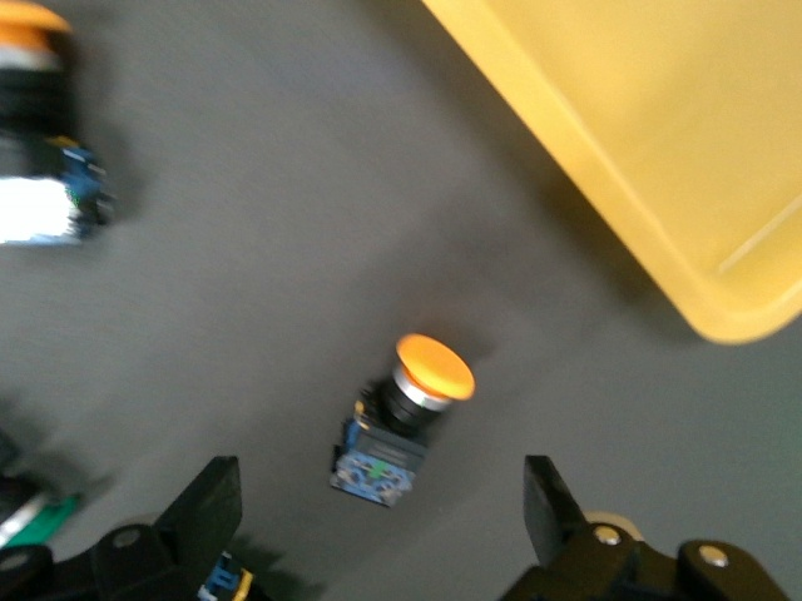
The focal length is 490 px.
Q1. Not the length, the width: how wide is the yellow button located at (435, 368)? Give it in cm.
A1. 3.8 cm.

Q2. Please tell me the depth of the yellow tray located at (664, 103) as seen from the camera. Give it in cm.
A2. 20.8 cm.

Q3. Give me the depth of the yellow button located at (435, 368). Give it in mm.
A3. 201 mm.

